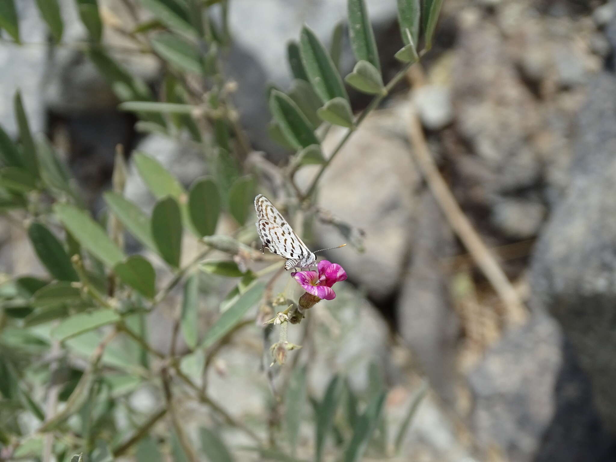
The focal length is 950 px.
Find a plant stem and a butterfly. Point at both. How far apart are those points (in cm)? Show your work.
Plant stem: pixel (356, 124), depth ≈ 21.1 cm
Butterfly: pixel (281, 236), depth ≈ 18.8 cm
Difference in the image plane ≈ 2.9 cm
Depth difference = 21.1 - 18.8 = 2.3 cm
Distance = sqrt(difference in the image plane^2 + depth difference^2) = sqrt(2.9^2 + 2.3^2) = 3.7 cm
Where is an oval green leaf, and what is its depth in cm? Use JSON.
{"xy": [26, 137], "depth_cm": 23.7}
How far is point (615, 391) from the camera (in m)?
0.29
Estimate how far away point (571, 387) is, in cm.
34.6
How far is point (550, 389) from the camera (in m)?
0.35
